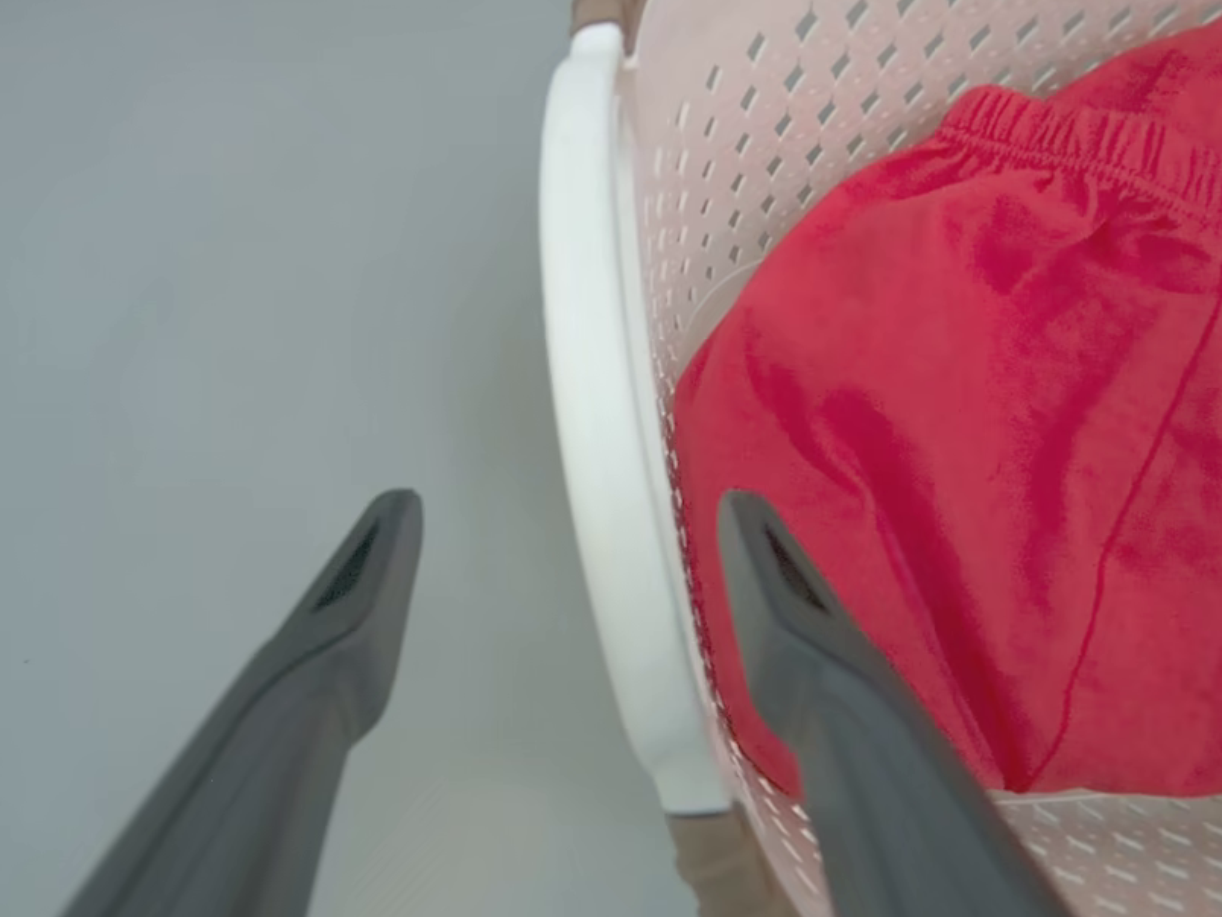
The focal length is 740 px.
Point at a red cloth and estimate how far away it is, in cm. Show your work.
Location: (1102, 377)
Edge pixels: (1095, 72), (1095, 788)
Apparent size = 788 − 72 = 716 px
Actual size ≈ 17.1 cm
Distance = focal length × actual size / apparent size = 740 × 17.1 / 716 = 17.7 cm
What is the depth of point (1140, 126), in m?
0.161
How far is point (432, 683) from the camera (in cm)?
24.0
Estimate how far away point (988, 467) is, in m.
0.173
